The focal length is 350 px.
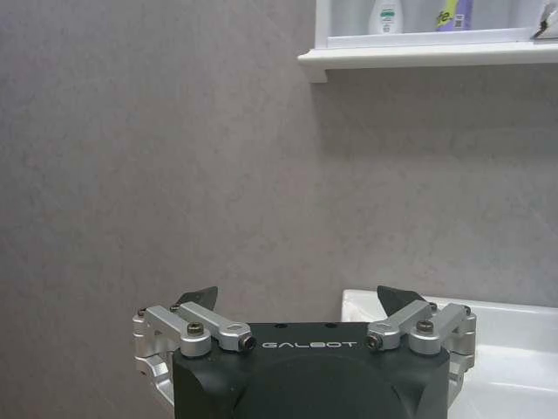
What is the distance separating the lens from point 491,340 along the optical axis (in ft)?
1.863

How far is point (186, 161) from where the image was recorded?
0.647 m

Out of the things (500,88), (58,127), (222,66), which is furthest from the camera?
(58,127)

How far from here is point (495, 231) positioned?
55.5 centimetres

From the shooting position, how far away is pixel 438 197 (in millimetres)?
563

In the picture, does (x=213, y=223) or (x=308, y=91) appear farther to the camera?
(x=213, y=223)

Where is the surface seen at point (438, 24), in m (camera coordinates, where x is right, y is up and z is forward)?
(0.213, 0.258, 0.462)

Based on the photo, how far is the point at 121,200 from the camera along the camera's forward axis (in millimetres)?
689

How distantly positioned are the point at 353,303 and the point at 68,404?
2.460 ft

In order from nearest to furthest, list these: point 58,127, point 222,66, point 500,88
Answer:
1. point 500,88
2. point 222,66
3. point 58,127

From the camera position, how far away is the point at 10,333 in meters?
0.808

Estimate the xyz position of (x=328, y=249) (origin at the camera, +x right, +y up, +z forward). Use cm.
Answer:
(8.5, -6.4, 62.2)

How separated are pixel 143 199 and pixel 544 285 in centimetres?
73.1

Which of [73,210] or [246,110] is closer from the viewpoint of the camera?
[246,110]

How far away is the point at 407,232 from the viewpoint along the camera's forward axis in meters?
0.585

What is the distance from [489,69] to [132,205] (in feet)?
2.190

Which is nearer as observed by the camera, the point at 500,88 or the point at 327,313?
the point at 500,88

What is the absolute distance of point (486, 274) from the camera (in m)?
0.570

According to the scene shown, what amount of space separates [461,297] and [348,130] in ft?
1.131

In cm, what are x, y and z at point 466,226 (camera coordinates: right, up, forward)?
(30.6, -2.1, 56.2)

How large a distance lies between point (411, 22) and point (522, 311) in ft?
1.609

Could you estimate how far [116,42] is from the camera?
24.66 inches

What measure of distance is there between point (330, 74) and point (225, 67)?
0.183 meters
